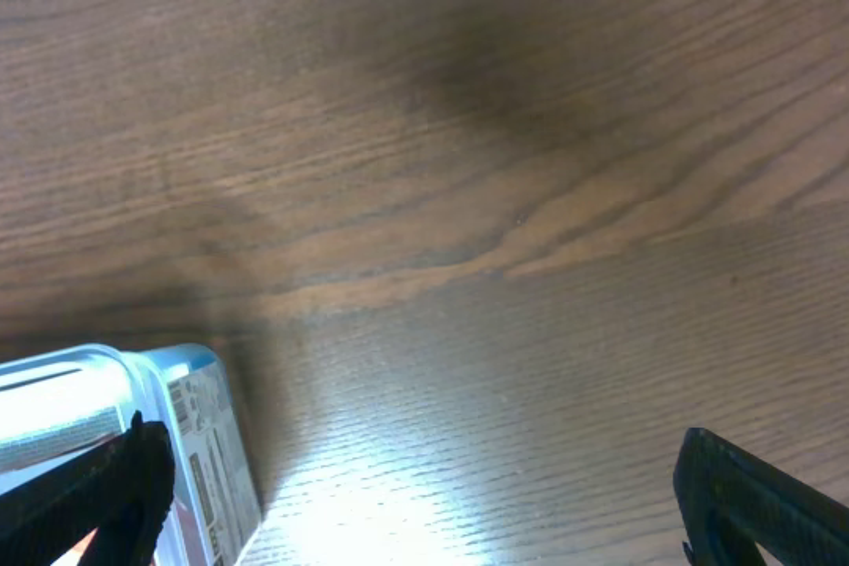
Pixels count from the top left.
Q1. Relative to the gripper, how far over to the left or right is the container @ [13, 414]? Measure in millimeters.
A1. 177 millimetres left

Q2. After going 80 millimetres forward, am I still short of the container?
A2. yes

